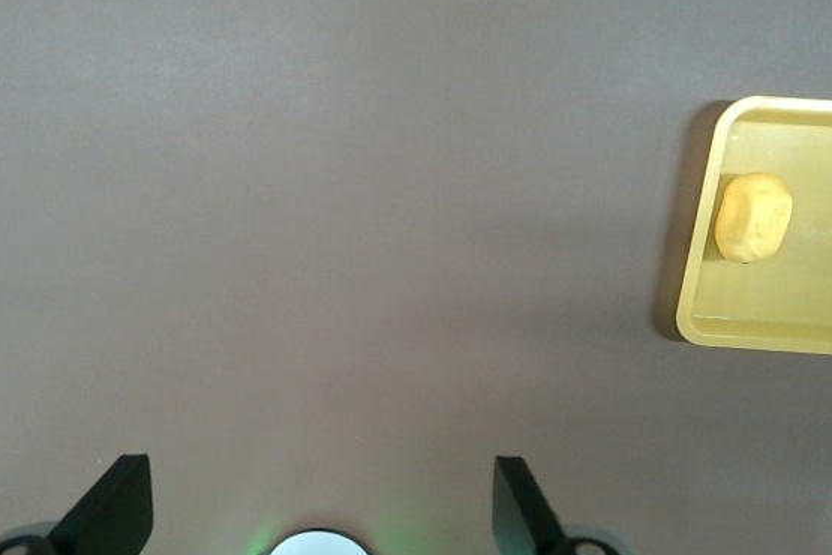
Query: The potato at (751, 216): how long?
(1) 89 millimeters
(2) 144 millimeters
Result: 1
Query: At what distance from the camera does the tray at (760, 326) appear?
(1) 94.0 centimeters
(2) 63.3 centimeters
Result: 2
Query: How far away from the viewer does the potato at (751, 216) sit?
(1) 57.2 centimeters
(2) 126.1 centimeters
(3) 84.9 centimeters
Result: 1
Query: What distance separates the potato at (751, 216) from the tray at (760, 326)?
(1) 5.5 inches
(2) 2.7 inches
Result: 1
